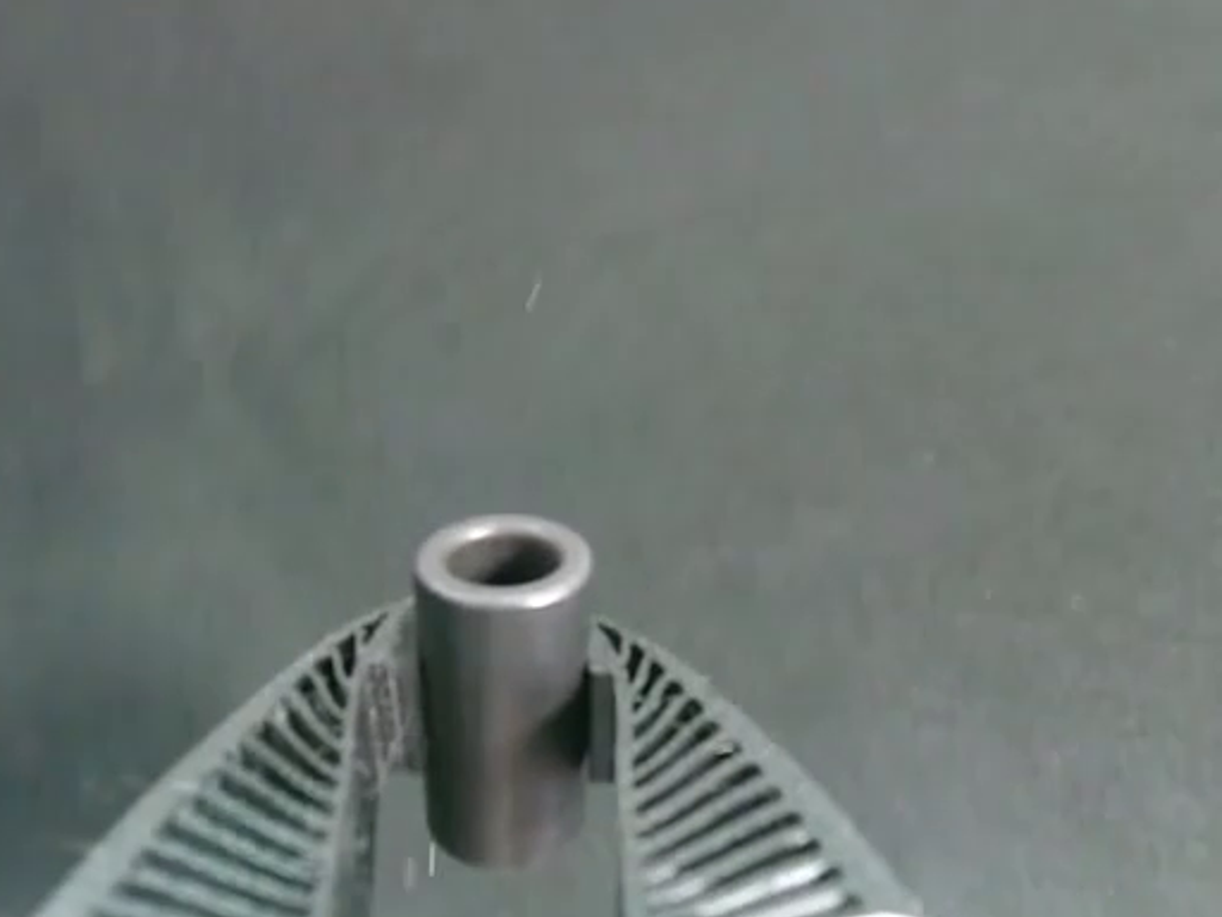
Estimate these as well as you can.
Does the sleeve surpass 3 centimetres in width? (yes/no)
No.

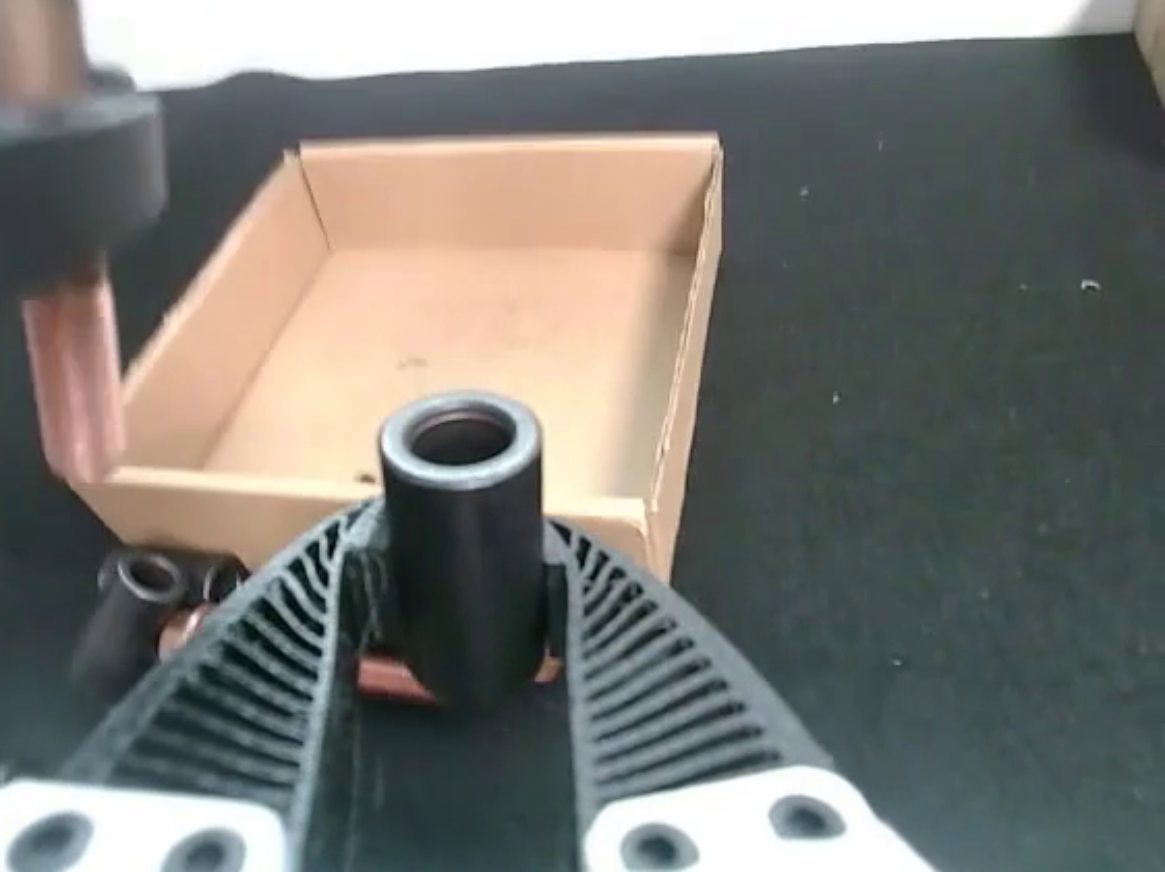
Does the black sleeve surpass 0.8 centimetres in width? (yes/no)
Yes.

